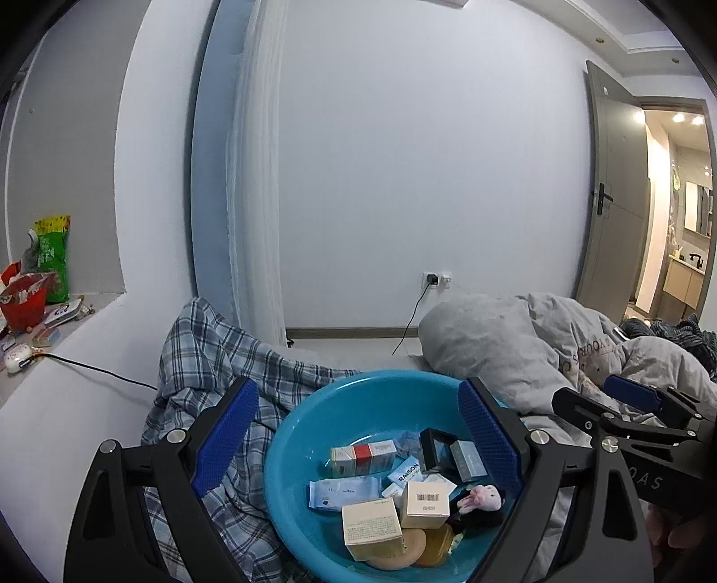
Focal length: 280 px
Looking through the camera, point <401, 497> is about 0.283 m away.
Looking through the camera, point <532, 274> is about 1.525 m away.
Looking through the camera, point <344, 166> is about 1.208 m away.
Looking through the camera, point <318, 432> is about 0.360 m away.
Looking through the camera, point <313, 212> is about 1.286 m away.
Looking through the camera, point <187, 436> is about 0.068 m away.
